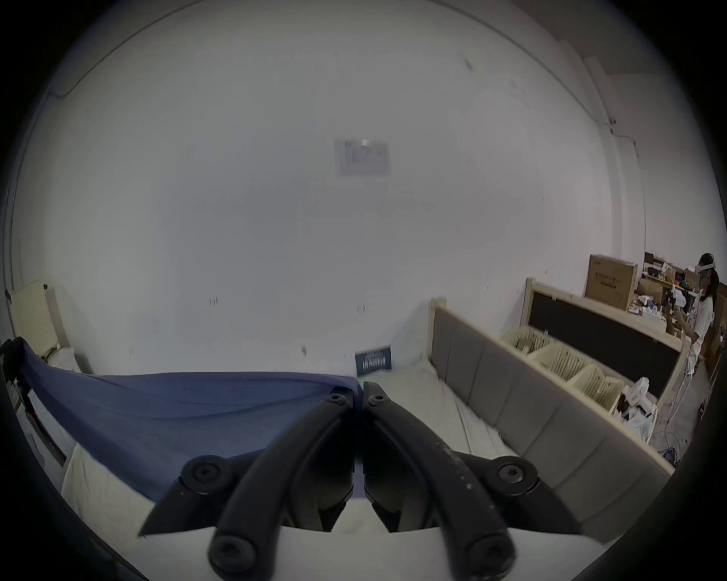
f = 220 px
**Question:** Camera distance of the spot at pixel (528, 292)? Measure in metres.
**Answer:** Roughly 1.166 metres from the viewpoint.

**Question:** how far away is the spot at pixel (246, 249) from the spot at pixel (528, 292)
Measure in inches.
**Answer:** I get 63.3 inches.

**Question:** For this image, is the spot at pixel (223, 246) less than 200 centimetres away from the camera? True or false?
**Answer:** True.

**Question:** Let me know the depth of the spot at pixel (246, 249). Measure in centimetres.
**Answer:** Somewhere near 71.2 centimetres.

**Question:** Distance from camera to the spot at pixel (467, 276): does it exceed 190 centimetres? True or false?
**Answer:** False.

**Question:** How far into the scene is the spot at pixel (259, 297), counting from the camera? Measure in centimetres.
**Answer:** 77.3 centimetres, roughly.

